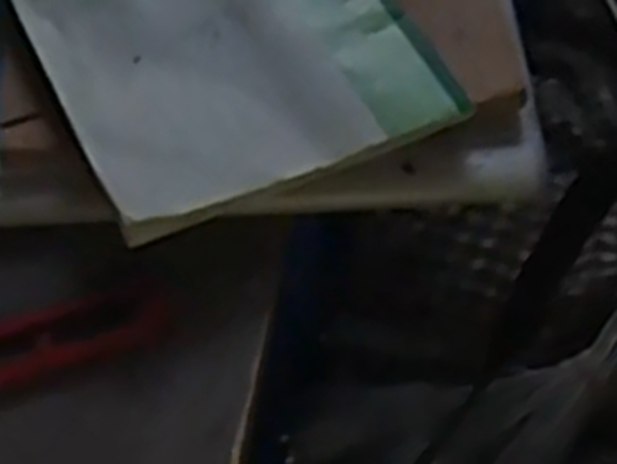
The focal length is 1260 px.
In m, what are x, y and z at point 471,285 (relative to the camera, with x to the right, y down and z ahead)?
(0.077, 0.025, 0.592)

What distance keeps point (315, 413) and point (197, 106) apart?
0.17 metres

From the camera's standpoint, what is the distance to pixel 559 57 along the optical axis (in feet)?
2.26

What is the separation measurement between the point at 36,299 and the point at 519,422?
221 millimetres

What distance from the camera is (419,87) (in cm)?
47.3

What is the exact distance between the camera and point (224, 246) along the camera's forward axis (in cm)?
46.9

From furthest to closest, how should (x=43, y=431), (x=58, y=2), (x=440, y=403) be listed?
(x=440, y=403)
(x=58, y=2)
(x=43, y=431)

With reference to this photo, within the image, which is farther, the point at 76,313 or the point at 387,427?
the point at 387,427

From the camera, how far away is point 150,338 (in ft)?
1.47

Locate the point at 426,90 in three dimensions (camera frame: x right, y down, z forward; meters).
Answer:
(0.044, -0.053, 0.472)

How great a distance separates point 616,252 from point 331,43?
18.7cm

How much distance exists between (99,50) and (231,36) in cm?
5.0

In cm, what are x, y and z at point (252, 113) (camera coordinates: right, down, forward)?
(-2.1, -4.4, 46.9)

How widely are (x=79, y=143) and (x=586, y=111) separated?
312 millimetres

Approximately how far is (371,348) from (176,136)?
0.17 meters

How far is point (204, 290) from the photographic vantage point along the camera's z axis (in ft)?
1.51

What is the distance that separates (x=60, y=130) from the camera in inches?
18.34

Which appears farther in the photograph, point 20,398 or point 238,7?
point 238,7

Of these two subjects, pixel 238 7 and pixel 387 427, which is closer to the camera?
pixel 238 7

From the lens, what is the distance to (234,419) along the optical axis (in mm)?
435

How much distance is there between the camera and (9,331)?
44.9 centimetres

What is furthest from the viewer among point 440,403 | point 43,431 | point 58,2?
point 440,403

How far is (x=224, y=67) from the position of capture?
48.1 centimetres
